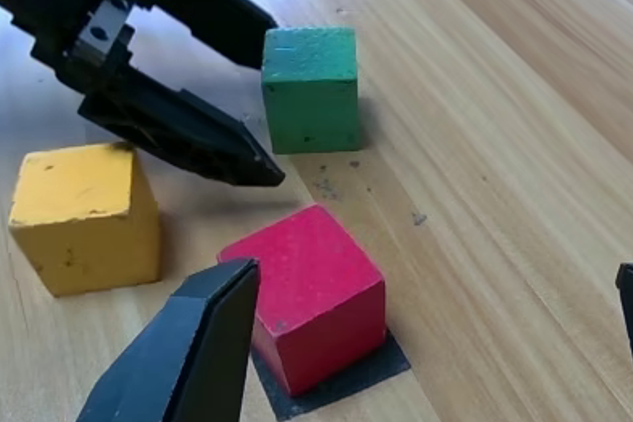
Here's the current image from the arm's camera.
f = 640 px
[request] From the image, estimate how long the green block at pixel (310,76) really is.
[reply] about 2.2 inches
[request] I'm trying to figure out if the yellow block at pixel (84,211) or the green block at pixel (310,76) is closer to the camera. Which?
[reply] the yellow block
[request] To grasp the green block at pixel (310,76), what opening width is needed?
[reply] about 1.6 inches
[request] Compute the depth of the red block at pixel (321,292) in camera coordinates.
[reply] about 7.9 inches
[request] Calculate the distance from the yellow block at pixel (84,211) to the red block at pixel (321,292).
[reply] about 3.6 inches
